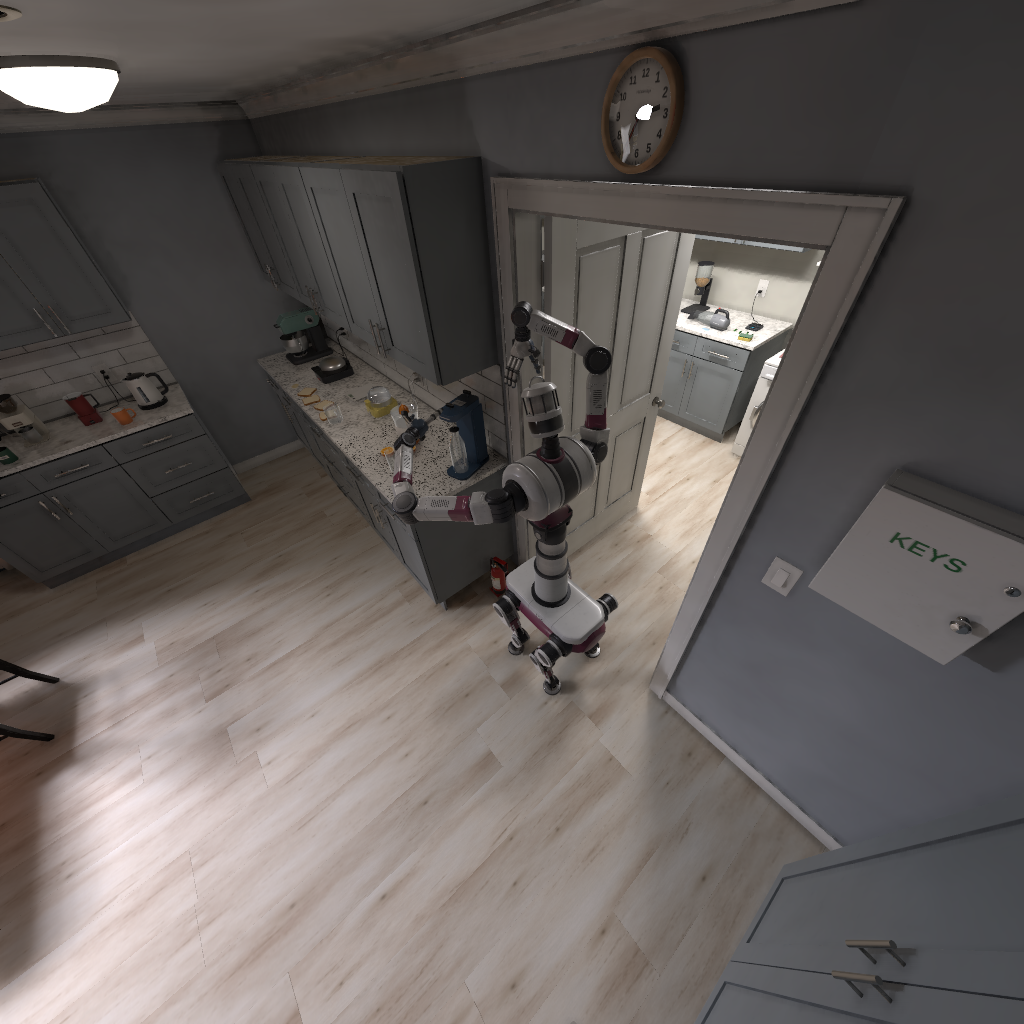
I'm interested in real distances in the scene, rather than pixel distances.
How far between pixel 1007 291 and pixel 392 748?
2.538m

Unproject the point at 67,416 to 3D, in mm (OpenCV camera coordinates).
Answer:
(-3183, -684, 2923)

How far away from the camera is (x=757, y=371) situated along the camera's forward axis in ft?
11.343

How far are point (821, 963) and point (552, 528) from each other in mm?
1328

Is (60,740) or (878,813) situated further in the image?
(60,740)

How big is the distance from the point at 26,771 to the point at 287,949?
173.9cm

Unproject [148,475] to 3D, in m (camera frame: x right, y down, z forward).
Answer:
(-2.637, -0.265, 2.961)

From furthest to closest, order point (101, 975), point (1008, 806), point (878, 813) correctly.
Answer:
point (101, 975), point (878, 813), point (1008, 806)

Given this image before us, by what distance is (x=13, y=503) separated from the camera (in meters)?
2.579

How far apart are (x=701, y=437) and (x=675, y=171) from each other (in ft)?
10.560

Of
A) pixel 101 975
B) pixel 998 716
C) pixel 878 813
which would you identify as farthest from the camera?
pixel 101 975

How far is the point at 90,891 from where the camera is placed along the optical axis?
174.0 centimetres

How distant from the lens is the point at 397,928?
1.606 metres

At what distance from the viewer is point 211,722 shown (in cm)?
221.9

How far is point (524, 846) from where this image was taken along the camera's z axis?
5.789ft

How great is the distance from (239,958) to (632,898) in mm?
1542

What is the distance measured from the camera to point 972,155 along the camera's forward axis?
63.7 cm

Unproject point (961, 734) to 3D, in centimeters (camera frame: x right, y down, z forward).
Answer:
(118.1, 58.4, 107.2)

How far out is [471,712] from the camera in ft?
7.146

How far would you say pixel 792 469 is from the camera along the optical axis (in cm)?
108.2

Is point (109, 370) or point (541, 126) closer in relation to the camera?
point (541, 126)

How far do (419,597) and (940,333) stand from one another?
2.589 m

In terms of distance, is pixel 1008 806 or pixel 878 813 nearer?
pixel 1008 806
